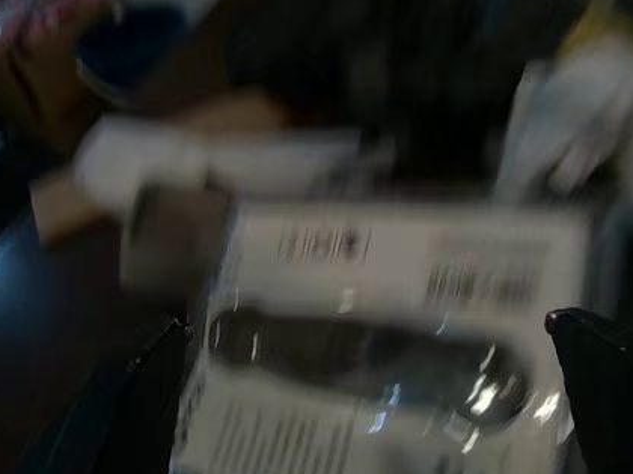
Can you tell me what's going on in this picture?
It's a dim, blurry close-up of a pale, shiny package held near two dark gripper fingers, with a jumble of other items behind it.

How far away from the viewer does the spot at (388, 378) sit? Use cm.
17.8

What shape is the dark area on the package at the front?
It is long and rounded at the ends, running across the package.

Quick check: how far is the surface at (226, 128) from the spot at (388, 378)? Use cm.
23.4

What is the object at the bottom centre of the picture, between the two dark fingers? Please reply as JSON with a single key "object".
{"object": "a white package with a shiny clear plastic front"}

